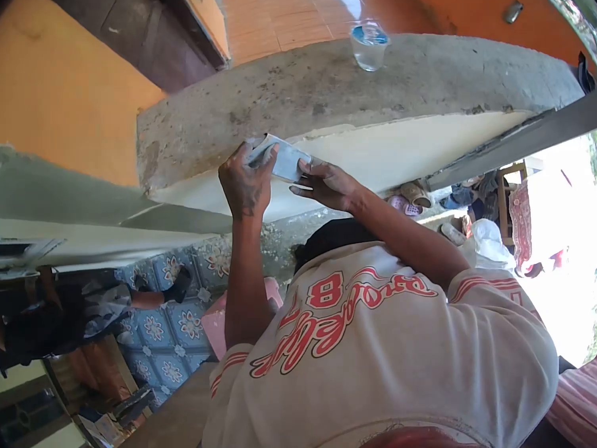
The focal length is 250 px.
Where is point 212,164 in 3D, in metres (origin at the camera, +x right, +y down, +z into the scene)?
(-0.159, -0.110, 0.422)

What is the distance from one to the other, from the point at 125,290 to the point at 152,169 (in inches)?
43.75

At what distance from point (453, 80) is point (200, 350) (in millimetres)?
2078

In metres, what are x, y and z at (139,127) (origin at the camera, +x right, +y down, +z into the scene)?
(-0.380, -0.228, 0.455)

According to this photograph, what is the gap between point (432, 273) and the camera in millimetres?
384

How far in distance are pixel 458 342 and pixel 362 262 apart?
0.764ft

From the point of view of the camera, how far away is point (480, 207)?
1333 millimetres

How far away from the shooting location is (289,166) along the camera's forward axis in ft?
1.464

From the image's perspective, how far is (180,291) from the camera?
5.351 feet

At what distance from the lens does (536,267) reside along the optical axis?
3.488 feet

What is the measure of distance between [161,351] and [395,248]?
2.137 metres

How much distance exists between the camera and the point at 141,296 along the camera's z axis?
1684mm

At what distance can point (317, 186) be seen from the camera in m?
0.476

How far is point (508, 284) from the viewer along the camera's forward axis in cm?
24.9

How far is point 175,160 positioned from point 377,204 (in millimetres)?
400

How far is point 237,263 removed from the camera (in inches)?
14.93

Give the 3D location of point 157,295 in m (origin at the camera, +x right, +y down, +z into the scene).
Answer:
(-1.122, 0.557, 1.643)

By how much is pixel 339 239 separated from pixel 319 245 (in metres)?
0.044
